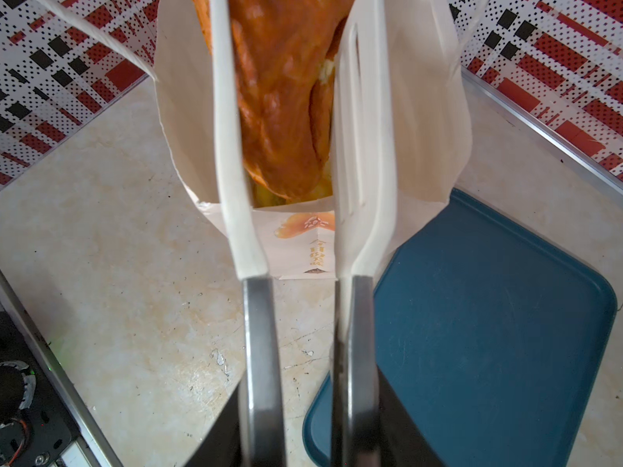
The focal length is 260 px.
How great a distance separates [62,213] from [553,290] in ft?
2.32

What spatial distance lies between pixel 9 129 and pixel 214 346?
18.27 inches

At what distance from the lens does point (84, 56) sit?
1.372ft

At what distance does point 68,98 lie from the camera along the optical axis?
0.44 m

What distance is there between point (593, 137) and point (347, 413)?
1.945 feet

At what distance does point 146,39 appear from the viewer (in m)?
0.47

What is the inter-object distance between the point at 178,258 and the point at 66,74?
1.142 feet

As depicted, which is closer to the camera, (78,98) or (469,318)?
(469,318)

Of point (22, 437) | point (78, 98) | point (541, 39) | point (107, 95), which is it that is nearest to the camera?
point (22, 437)

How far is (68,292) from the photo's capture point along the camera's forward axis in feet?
1.20

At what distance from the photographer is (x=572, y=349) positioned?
338 mm

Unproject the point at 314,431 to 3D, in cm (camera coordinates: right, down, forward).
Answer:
(0.4, 22.4, 32.2)

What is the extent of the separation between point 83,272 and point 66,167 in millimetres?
169

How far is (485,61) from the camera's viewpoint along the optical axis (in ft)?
1.48

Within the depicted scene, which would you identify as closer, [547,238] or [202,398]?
[202,398]

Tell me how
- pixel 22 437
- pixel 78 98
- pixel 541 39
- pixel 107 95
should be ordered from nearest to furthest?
pixel 22 437 → pixel 541 39 → pixel 78 98 → pixel 107 95

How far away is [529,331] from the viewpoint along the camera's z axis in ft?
1.12

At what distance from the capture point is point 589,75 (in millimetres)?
371

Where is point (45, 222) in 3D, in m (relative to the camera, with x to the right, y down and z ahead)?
(-0.400, -0.015, 0.389)

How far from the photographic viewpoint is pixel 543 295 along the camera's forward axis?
1.158 ft

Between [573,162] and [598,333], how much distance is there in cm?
24.0

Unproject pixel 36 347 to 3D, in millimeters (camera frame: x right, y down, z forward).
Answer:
(-365, 141, 346)

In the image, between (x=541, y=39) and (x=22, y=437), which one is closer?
(x=22, y=437)
